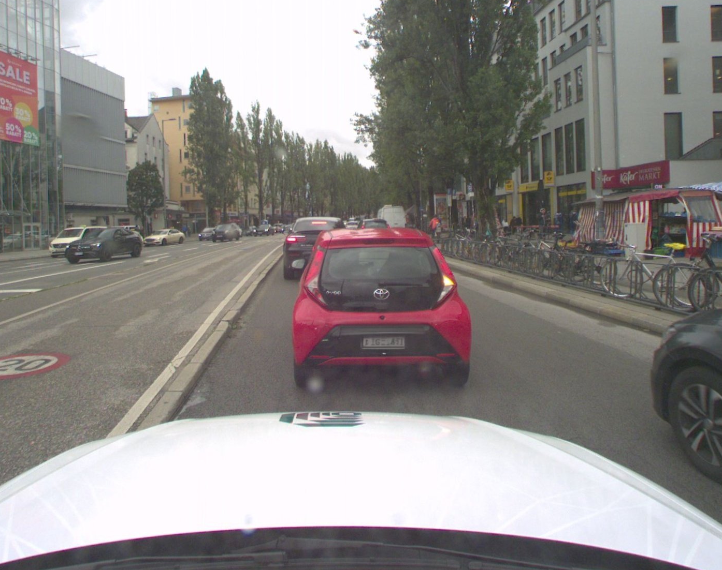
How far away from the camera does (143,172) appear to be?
2628 inches

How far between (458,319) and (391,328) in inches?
142

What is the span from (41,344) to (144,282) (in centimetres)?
612

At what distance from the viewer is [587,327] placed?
737cm

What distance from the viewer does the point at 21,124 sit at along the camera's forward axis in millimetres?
36445

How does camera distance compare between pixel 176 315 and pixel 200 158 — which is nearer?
pixel 176 315

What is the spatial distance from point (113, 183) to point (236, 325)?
58503 mm

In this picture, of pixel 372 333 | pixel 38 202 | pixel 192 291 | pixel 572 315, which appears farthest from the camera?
pixel 38 202

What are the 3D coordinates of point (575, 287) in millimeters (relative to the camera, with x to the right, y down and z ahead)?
(4216, -9, 10565)

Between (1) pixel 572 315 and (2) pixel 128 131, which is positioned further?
(2) pixel 128 131

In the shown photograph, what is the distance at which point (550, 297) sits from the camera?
991 centimetres

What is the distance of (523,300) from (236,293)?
549cm

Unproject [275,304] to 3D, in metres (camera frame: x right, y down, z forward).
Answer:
(-1.59, 0.33, 9.19)

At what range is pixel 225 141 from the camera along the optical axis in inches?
2866

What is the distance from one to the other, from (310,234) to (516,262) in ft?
17.6

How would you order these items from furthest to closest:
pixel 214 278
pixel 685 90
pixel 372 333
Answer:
pixel 685 90, pixel 214 278, pixel 372 333

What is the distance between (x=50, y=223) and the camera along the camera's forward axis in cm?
4042

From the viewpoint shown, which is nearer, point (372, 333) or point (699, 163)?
point (372, 333)

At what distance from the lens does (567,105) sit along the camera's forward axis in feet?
120

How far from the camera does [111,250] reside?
891 inches

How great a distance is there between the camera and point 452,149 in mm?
30356

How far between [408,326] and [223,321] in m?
3.52

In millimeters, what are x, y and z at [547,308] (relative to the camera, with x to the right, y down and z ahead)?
(3092, 334, 8927)
